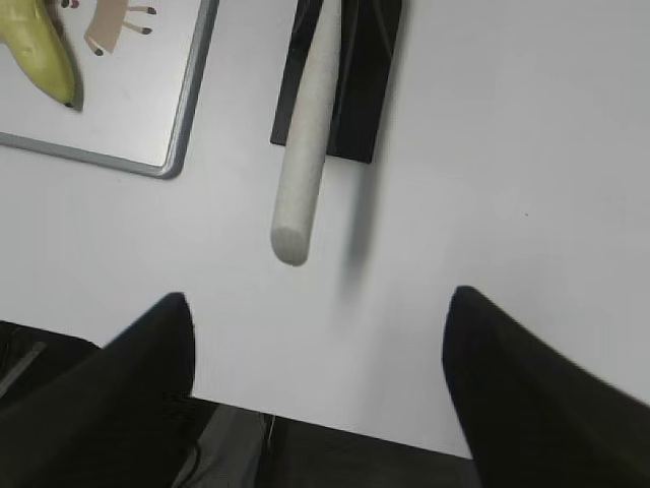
Quick sanity check: is the banana at pixel [27, 31] closer than 700 mm to the end effector tips?
Answer: Yes.
What's the left-right, up-down, front-back correction to get the jaws on the handle at pixel [308, 137]?
Answer: Left by 4 mm, up by 14 mm, forward by 129 mm.
